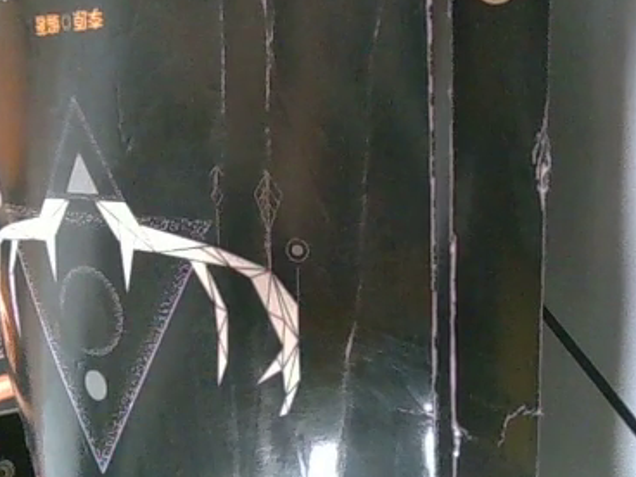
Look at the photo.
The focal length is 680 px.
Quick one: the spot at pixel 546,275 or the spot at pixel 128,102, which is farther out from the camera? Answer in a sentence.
Between the spot at pixel 128,102 and the spot at pixel 546,275, the more distant from the lens is the spot at pixel 546,275.

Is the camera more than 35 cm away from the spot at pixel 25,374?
No.

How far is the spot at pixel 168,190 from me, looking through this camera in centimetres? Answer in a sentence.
The camera sees the spot at pixel 168,190 at a depth of 10.9 cm.

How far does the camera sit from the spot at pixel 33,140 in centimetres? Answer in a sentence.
The camera depth at the spot at pixel 33,140 is 12.2 cm.

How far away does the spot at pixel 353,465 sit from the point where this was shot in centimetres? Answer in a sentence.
The spot at pixel 353,465 sits 10.5 cm from the camera.

